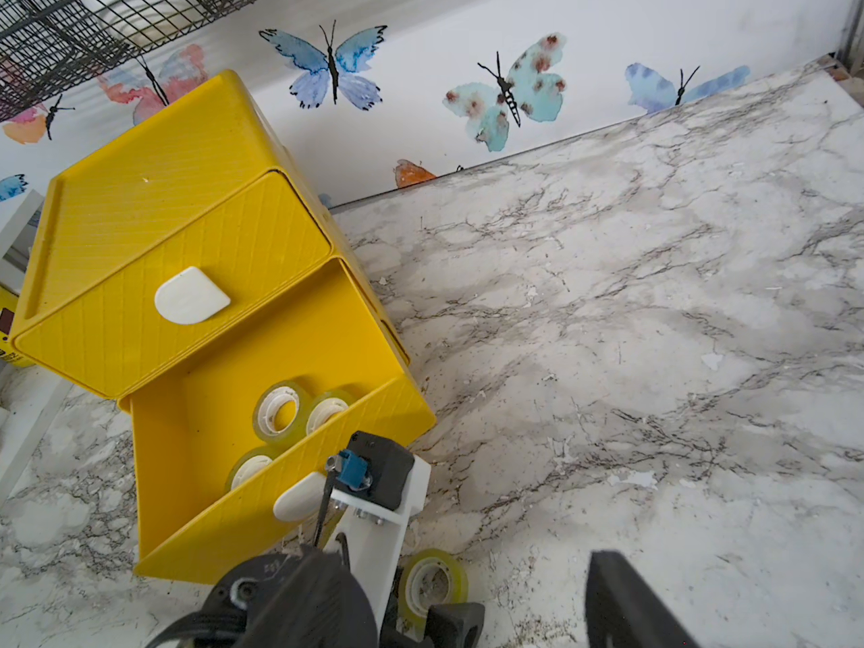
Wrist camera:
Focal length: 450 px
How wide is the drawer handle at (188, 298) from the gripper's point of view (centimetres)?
3.7 centimetres

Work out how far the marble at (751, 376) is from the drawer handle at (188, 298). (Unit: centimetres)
39.9 centimetres

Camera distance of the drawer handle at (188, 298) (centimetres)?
28.9 centimetres

